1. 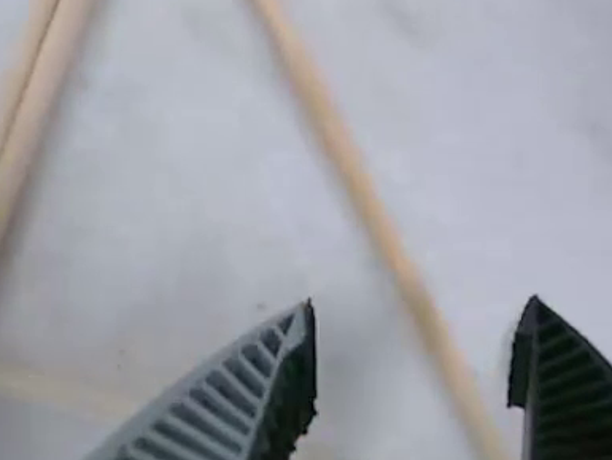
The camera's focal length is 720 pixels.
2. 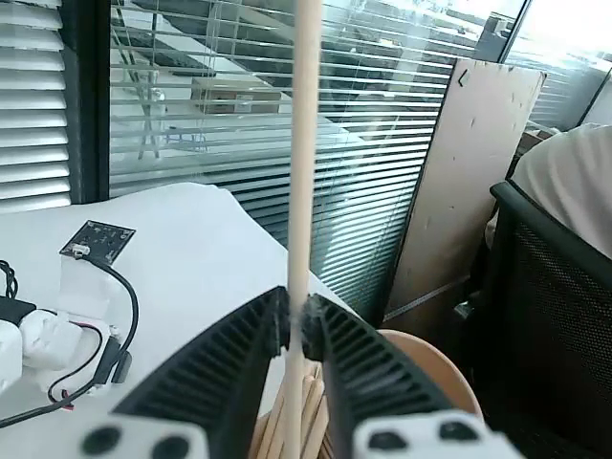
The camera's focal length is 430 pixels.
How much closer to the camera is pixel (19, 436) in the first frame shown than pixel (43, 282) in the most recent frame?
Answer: 10.0 in
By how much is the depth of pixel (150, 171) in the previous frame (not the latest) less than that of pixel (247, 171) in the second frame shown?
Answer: 26.0 in
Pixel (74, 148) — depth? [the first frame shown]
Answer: about 6.9 in
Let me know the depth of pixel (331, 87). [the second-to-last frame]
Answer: about 6.3 in
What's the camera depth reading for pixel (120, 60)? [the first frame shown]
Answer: about 6.6 in
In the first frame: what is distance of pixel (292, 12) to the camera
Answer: about 6.1 in
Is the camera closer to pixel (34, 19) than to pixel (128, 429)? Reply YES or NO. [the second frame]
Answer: NO
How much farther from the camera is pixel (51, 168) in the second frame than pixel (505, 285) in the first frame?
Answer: 16.5 in
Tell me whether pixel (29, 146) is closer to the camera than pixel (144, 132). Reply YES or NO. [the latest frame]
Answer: YES
